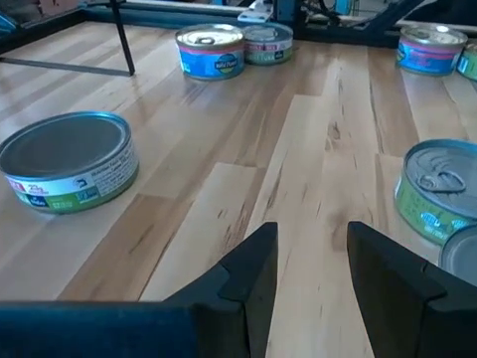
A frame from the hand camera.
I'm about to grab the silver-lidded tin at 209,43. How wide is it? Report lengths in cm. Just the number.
7.6
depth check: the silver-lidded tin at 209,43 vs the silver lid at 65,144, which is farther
silver-lidded tin
